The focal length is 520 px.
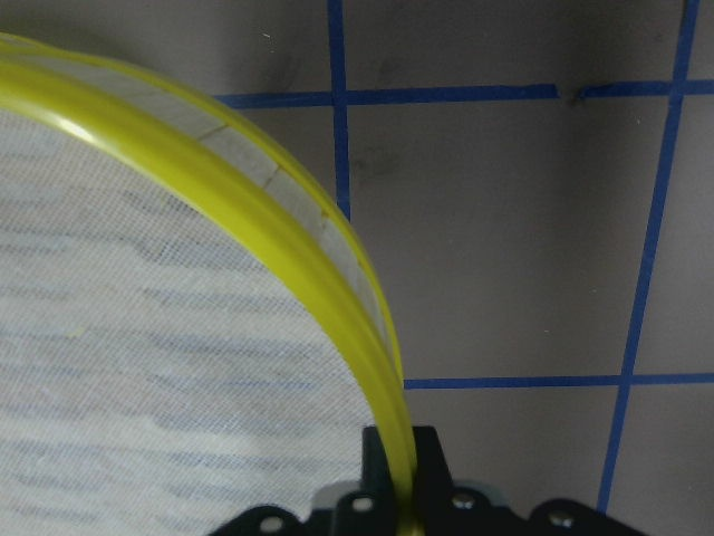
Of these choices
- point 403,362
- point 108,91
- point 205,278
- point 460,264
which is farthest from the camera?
point 403,362

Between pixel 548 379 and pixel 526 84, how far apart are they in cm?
24.5

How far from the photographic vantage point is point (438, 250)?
40.5 cm

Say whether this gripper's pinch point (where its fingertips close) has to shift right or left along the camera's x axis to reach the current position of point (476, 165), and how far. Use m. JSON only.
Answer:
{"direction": "right", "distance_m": 0.073}

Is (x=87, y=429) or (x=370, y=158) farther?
(x=370, y=158)

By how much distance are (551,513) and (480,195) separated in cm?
30.5

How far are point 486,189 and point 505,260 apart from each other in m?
0.061

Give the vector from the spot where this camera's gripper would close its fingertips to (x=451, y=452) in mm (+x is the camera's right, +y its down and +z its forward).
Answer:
(70, 114, 316)

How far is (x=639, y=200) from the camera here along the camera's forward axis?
0.388 m

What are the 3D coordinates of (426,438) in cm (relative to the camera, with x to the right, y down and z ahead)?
(1.8, 5.0, 14.7)

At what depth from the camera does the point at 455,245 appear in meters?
0.404

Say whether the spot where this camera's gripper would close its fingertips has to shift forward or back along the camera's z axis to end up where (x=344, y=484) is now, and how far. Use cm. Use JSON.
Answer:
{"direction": "back", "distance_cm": 2.7}

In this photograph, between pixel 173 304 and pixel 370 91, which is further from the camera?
pixel 370 91

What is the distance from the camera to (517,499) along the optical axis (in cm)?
49.5

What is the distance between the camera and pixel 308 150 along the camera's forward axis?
0.379 meters

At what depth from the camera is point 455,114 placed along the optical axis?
0.368 m

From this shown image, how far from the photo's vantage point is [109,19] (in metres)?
0.350

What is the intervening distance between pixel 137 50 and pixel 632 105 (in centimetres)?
34.8

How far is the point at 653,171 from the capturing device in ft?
1.246

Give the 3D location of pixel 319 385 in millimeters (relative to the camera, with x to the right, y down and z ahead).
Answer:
(-12, 33, 140)

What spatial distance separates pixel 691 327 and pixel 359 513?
1.367 ft

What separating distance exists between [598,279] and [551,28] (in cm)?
19.3

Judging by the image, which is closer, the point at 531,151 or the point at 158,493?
the point at 158,493

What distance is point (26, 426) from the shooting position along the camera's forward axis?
0.535ft

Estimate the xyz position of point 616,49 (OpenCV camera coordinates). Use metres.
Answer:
(0.172, -0.147, 0.350)

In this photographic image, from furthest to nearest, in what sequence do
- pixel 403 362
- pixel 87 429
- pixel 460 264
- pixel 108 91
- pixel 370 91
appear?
pixel 403 362 > pixel 460 264 > pixel 370 91 > pixel 87 429 > pixel 108 91

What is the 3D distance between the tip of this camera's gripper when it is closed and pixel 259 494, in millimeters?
44
